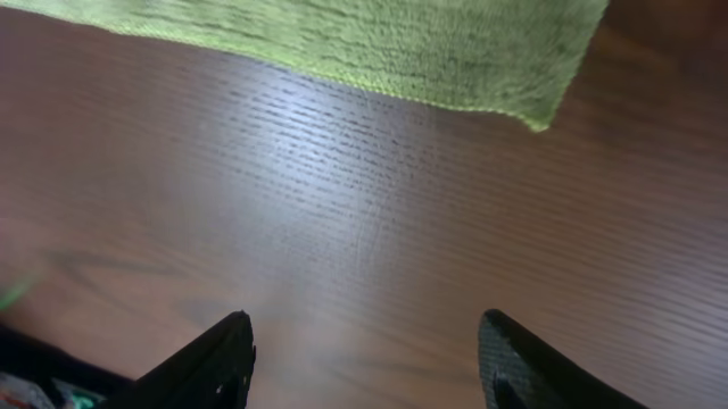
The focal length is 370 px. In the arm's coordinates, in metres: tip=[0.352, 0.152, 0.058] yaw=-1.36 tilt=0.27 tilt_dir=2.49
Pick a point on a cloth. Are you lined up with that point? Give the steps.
Cloth: at (456, 55)
Spot straight below the gripper: (397, 191)
Error right in the picture ≈ 0.016 m
Error up in the picture ≈ 0.055 m
Picture right, in the arm's axes = (cos(yaw), sin(yaw)) = (cos(-1.36), sin(-1.36)) = (0.209, -0.978)
Picture up, in the arm's axes = (-sin(yaw), cos(yaw)) = (0.978, 0.209)
Move = error right * picture right + error up * picture up = 0.016 * (0.209, -0.978) + 0.055 * (0.978, 0.209) = (0.057, -0.004) m
New position = tip + move = (0.352, 0.152) + (0.057, -0.004) = (0.409, 0.148) m
Distance to move = sqrt(0.057^2 + (-0.004)^2) = 0.057 m
Lined up (within 0.02 m)? 0.057 >= 0.02, so no
